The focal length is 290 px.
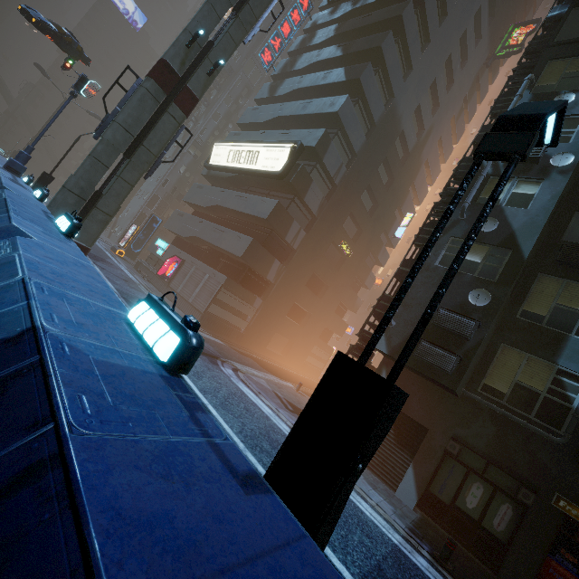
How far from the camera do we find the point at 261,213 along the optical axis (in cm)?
1922

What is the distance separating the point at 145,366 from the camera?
2.56 metres

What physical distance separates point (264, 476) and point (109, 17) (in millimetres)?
118691

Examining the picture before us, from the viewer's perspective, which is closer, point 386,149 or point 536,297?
point 536,297

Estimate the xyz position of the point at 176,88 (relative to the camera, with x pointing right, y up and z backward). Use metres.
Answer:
(-5.26, 9.41, -13.53)

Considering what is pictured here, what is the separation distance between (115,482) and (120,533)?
0.24 meters

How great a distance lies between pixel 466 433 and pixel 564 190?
9097 millimetres

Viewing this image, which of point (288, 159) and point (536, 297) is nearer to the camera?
point (536, 297)

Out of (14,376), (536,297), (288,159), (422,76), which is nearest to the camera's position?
(14,376)

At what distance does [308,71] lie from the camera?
83.5 feet

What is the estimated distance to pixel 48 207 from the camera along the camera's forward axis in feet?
39.8

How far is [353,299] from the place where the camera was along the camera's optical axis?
1180 inches

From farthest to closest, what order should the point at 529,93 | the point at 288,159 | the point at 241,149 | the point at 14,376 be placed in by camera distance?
the point at 241,149 > the point at 288,159 > the point at 529,93 > the point at 14,376

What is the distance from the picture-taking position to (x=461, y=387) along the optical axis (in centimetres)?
971

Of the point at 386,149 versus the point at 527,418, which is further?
the point at 386,149

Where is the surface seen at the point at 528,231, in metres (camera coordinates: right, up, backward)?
(8.23, 2.01, -9.95)

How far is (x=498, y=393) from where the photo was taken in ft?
32.2

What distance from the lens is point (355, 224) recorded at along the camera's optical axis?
2653 cm

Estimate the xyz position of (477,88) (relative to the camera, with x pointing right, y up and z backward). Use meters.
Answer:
(21.60, 23.16, -33.31)

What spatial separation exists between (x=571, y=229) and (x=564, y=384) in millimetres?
5767

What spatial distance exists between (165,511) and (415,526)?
10.2 metres

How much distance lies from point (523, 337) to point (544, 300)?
5.17 feet

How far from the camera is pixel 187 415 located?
7.20 ft
